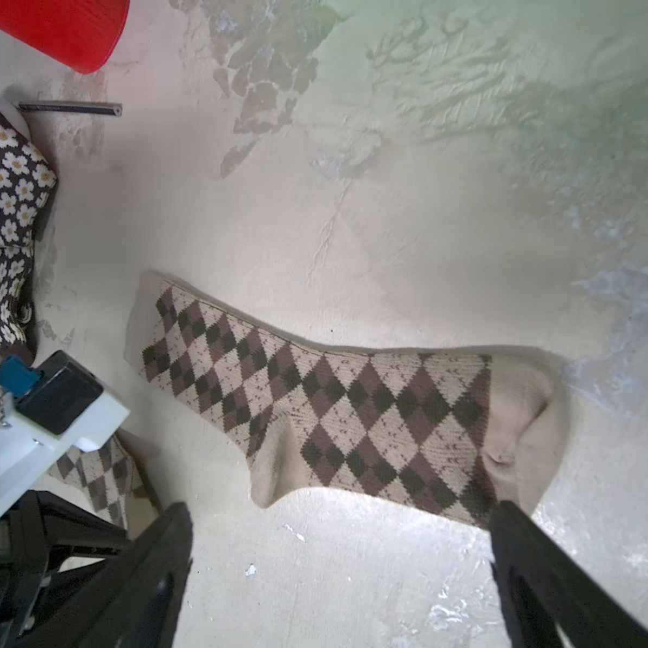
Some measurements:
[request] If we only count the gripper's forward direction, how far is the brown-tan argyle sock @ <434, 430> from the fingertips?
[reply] ~8.3 centimetres
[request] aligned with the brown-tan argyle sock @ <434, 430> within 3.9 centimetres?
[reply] no
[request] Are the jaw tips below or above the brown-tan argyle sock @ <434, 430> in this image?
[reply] below
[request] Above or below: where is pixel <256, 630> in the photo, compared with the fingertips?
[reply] below
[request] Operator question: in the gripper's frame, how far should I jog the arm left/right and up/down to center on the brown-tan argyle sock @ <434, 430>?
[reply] 4.8 centimetres to the right / 4.3 centimetres down
